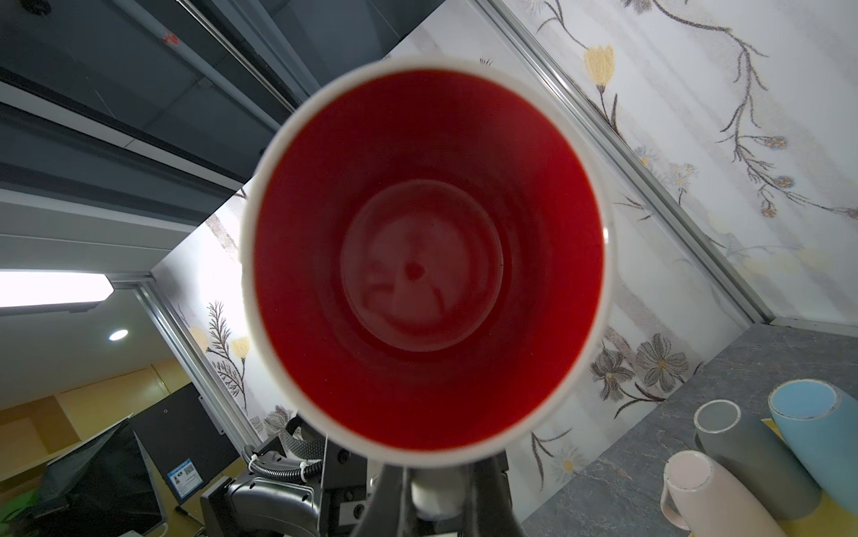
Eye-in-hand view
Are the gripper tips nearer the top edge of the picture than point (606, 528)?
yes
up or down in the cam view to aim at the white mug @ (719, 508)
down
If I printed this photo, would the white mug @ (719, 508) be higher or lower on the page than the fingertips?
lower
